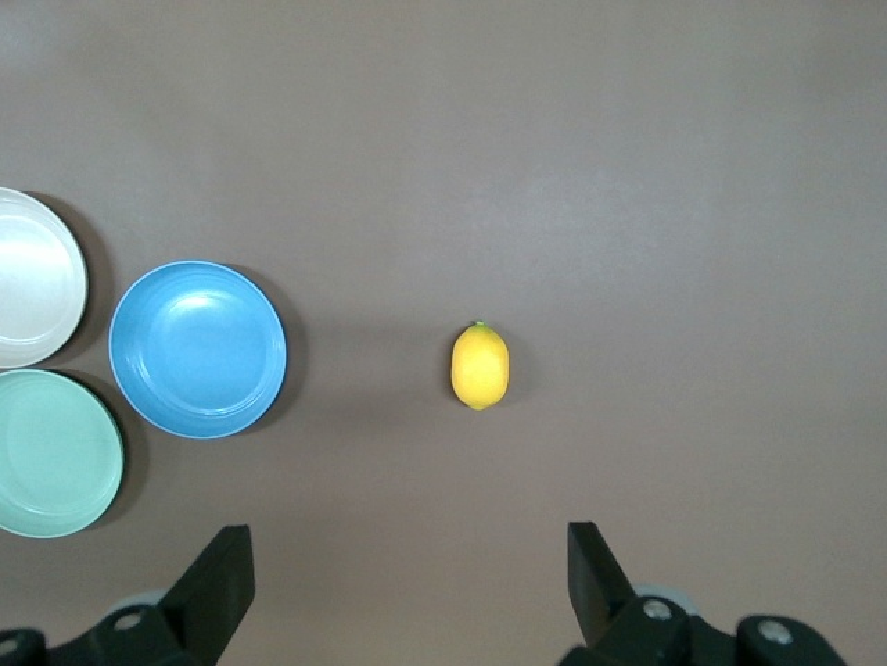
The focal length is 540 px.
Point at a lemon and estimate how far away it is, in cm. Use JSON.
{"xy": [481, 366], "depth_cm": 53.7}
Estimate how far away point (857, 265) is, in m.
0.570
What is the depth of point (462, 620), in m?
0.636
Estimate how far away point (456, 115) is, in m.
0.567
